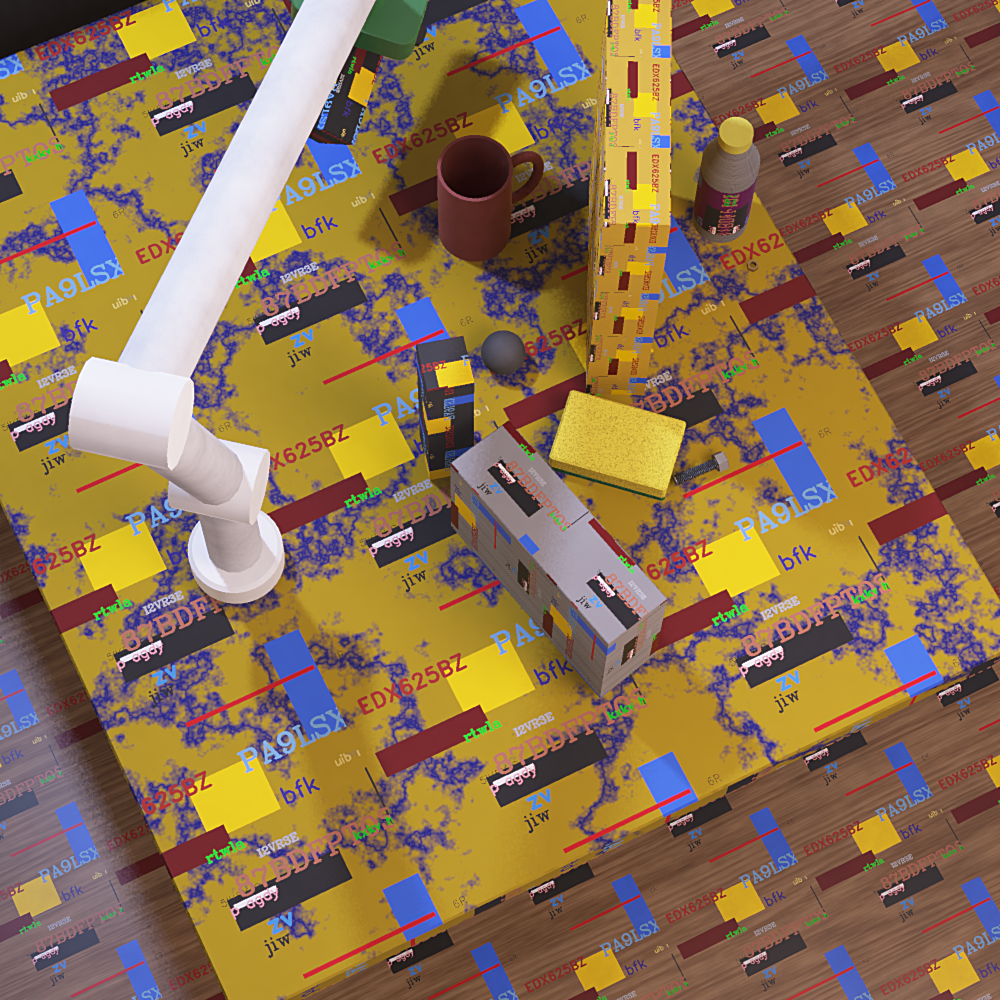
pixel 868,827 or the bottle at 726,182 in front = The bottle at 726,182
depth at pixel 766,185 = 3.21 m
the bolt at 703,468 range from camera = 2.30 m
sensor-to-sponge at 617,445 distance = 2.29 m
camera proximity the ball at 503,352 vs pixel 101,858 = The ball at 503,352
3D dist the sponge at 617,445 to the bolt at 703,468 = 0.08 m
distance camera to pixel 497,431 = 2.17 m
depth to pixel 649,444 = 2.29 m
